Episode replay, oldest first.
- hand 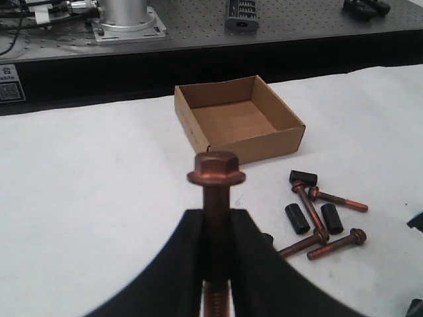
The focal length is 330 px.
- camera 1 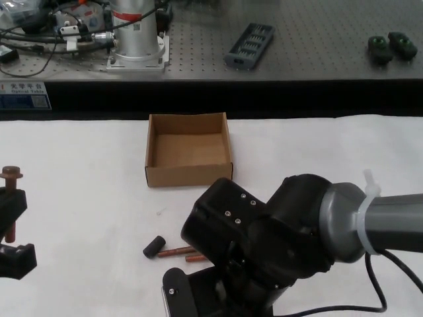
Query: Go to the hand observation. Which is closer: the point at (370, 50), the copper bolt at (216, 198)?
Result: the copper bolt at (216, 198)
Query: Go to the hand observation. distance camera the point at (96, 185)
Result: 41.2cm
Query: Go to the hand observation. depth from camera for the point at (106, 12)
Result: 57.0cm
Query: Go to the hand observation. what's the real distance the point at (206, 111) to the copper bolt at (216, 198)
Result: 43.8cm
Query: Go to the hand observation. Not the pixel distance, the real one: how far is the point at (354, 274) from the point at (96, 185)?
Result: 31.2cm
